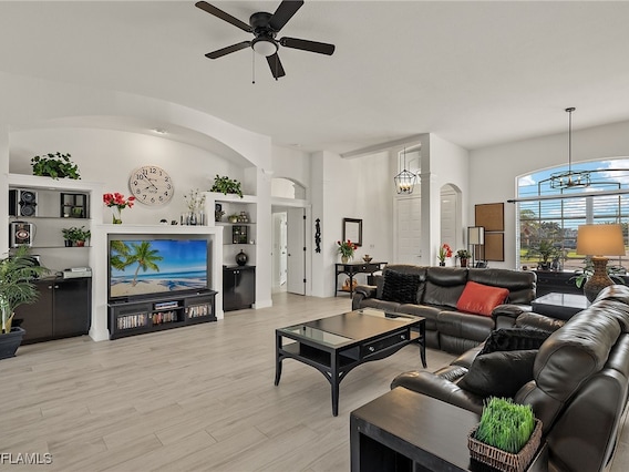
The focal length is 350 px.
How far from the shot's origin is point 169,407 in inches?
111

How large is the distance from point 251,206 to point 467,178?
485cm

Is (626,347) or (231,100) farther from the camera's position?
(231,100)

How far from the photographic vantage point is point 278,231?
976cm

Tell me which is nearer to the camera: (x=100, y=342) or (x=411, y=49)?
(x=411, y=49)

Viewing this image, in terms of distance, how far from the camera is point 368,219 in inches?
350

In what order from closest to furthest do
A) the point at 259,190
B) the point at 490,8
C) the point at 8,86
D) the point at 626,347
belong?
the point at 626,347 < the point at 490,8 < the point at 8,86 < the point at 259,190

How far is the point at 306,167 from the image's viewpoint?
26.4ft

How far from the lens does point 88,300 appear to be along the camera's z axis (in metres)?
4.83

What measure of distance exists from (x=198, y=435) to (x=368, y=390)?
1398 mm

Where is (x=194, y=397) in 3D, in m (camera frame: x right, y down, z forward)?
(-0.99, 1.34, 2.98)

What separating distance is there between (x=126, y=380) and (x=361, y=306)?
2852mm

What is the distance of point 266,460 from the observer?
211cm

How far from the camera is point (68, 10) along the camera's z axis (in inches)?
121

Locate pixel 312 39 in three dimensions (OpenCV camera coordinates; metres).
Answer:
(-0.01, -1.93, 3.46)

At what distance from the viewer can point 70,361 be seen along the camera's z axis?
152 inches

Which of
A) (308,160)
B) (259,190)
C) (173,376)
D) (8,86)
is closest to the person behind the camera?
(173,376)

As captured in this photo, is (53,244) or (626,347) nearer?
(626,347)

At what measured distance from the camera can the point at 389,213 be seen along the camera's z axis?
9403 millimetres

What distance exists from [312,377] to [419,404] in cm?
196

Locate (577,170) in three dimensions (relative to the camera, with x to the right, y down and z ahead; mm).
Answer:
(4986, -1250, 6473)

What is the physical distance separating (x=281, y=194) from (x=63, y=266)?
5.52 meters

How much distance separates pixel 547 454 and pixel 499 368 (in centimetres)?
39
